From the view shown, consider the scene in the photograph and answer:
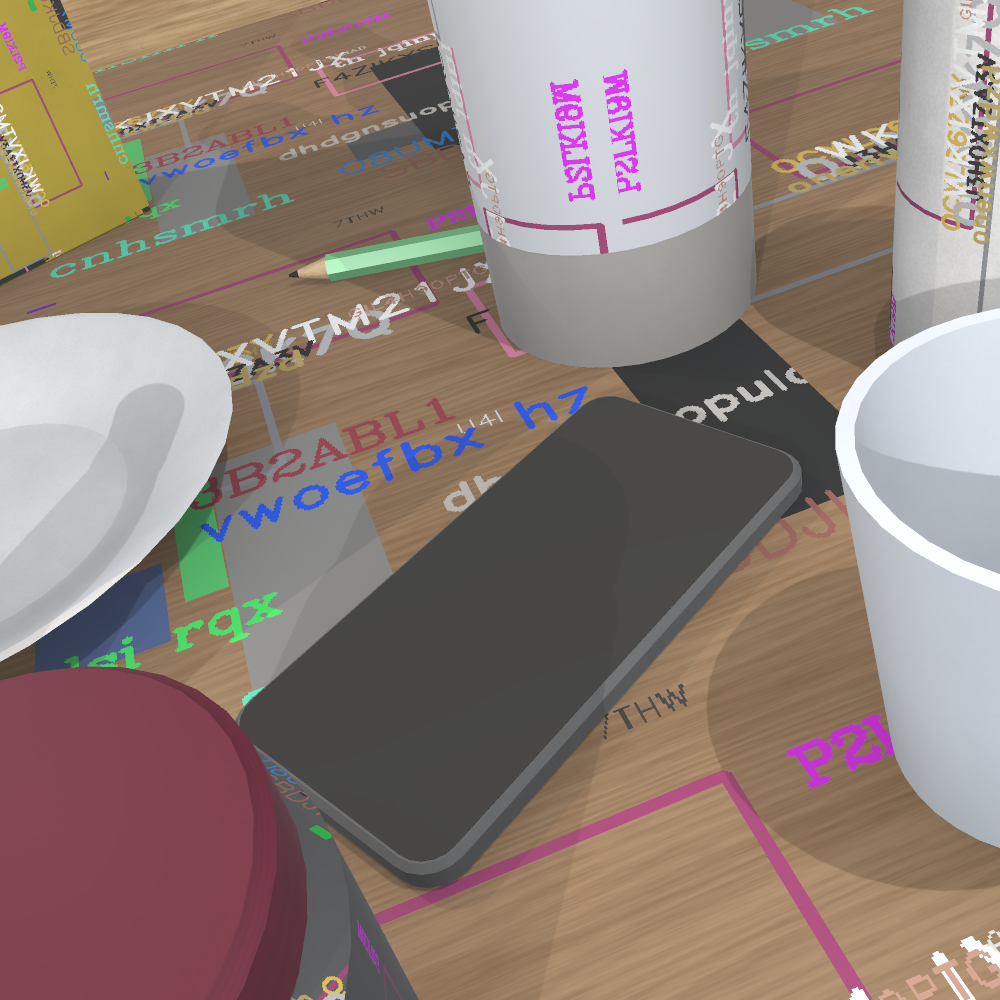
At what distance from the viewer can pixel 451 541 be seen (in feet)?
0.939

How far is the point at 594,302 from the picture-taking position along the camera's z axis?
331 millimetres

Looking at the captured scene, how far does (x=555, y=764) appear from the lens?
0.767 ft

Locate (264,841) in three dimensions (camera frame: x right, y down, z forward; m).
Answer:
(-0.026, 0.038, 0.121)

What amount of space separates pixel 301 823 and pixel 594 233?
0.709 feet

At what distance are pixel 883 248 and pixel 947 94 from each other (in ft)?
0.393

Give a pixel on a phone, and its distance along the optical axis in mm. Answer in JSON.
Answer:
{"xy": [515, 632], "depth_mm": 258}

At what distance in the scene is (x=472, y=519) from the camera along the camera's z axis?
291mm

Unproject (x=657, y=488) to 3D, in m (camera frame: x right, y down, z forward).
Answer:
(0.041, -0.003, 0.286)

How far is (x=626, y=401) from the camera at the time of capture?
1.039 feet

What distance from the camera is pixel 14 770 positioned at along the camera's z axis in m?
0.135

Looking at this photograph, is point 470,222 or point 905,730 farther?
point 470,222

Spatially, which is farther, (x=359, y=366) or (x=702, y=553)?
(x=359, y=366)

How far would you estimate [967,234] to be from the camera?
0.265 metres

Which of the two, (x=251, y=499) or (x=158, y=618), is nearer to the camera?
(x=158, y=618)

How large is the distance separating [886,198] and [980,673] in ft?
0.879

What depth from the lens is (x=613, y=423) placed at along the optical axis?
1.018 feet

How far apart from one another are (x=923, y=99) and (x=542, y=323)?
0.128 meters
